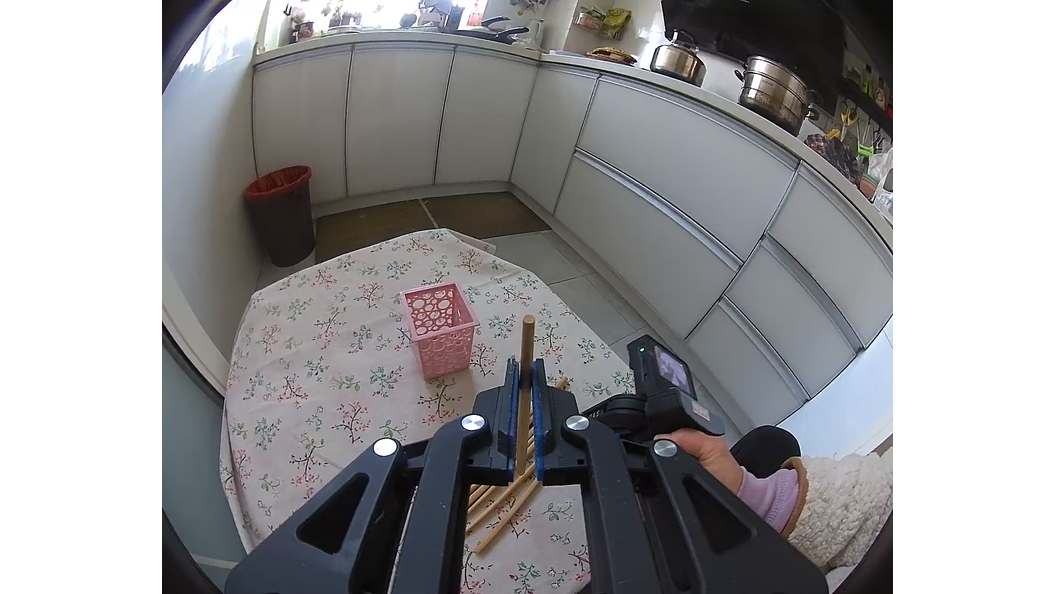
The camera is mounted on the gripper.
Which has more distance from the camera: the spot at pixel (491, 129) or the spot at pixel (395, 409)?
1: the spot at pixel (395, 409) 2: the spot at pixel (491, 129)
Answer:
2
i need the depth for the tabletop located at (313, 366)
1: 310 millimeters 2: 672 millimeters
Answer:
1
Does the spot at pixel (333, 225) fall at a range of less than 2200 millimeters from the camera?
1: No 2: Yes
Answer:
2
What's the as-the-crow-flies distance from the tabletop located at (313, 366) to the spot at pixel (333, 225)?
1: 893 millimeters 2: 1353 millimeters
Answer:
1
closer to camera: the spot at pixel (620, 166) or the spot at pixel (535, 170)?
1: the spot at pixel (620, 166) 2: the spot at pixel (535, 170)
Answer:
1
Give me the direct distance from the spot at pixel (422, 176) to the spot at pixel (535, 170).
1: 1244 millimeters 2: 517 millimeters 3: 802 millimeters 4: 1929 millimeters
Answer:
2
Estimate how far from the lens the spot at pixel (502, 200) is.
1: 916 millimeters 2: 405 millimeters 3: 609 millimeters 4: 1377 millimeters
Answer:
4
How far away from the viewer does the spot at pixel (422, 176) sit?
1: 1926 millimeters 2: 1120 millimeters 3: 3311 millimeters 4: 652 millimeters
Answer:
2
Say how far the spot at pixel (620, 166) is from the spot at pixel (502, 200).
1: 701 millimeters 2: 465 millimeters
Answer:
1
